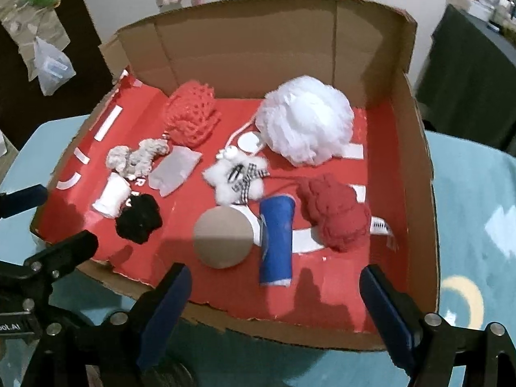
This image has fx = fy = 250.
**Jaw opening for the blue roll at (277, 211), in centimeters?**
My estimate is 2.4 centimeters.

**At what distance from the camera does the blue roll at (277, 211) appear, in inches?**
Depth: 8.1 inches.

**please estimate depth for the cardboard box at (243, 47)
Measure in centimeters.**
The camera is 24.6 centimeters from the cardboard box at (243, 47).

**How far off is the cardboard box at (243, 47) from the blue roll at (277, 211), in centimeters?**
It's about 19.0 centimeters.

